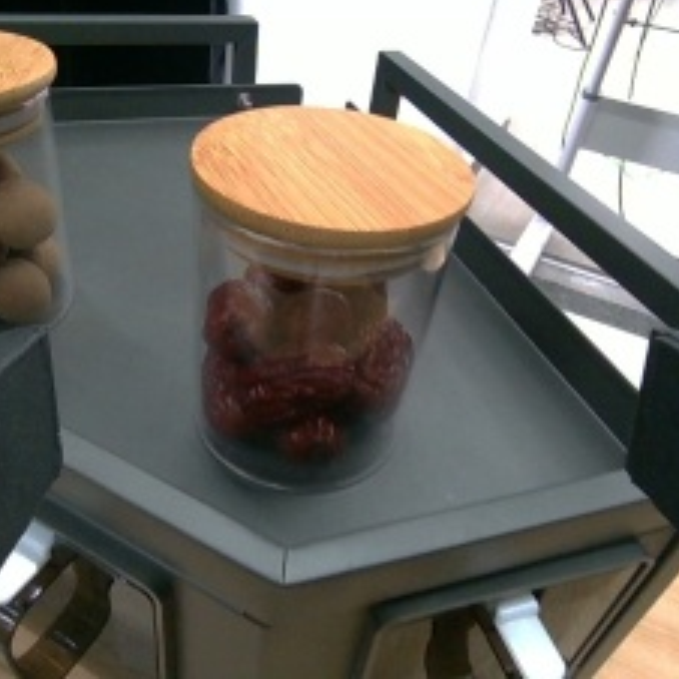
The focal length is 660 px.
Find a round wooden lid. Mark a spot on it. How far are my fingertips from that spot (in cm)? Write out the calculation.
Where the fingertips would meet: pixel (336, 358), depth: about 11.2 cm
Round wooden lid: pixel (322, 175), depth: about 13.5 cm
Ahead = object depth - fingertip depth = 13.5 - 11.2 = 2.3 cm
Right of the fingertips: about -0.1 cm
Down from the fingertips: about -3.6 cm
Total distance = sqrt(ahead^2 + right^2 + down^2) = sqrt(2.3^2 + (-0.1)^2 + (-3.6)^2) = 4.3 cm
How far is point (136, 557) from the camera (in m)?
0.15
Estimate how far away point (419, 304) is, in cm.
14.1
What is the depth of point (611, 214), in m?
0.19
